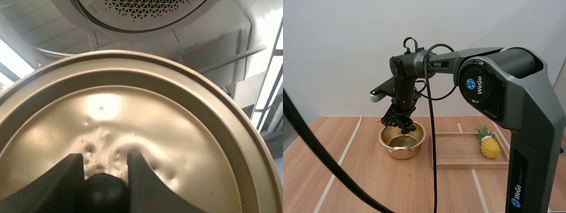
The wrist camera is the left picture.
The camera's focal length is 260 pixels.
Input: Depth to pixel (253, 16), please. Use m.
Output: 1.936 m
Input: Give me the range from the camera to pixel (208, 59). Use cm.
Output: 215.5 cm
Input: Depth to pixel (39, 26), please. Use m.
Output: 2.453 m
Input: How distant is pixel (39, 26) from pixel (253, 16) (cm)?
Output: 190.2 cm
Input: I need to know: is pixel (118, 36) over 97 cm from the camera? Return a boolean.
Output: True
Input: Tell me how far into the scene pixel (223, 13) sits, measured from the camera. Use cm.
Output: 200.2 cm
